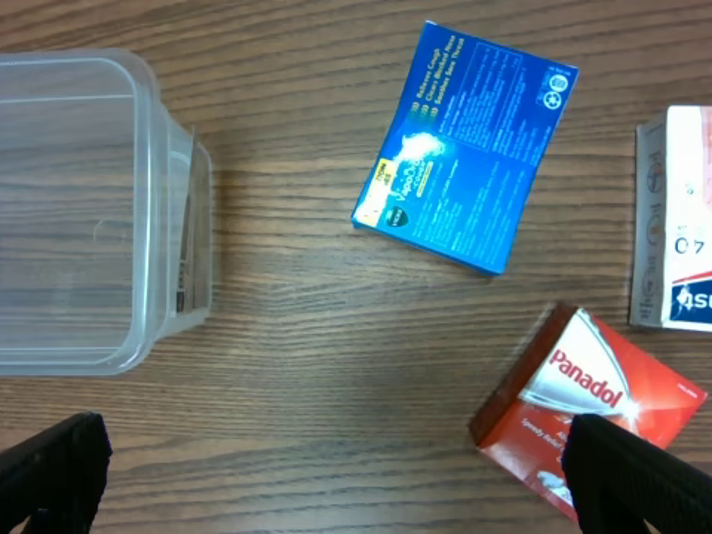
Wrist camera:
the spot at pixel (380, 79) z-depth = 11.1 in
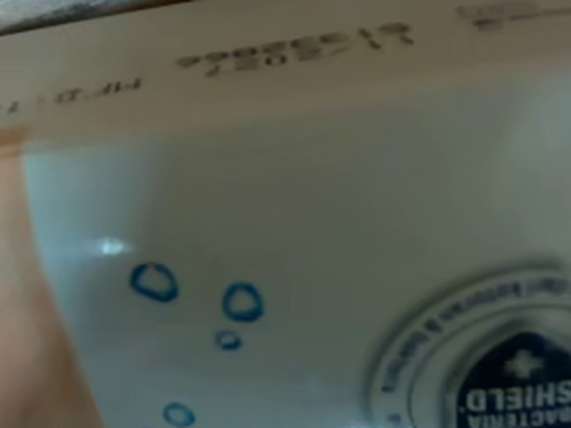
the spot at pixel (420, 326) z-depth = 2.0 in
